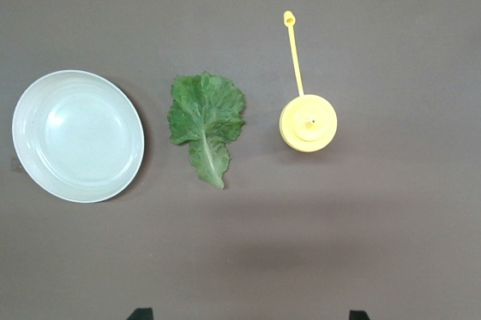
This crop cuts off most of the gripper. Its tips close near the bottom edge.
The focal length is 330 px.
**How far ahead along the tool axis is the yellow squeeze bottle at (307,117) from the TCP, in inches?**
Around 7.9 inches

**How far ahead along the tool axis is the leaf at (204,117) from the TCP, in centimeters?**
Around 35.7 centimeters

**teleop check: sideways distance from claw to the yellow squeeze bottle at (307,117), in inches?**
1.8 inches to the right

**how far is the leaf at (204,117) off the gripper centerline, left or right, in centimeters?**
9.5 centimeters to the left

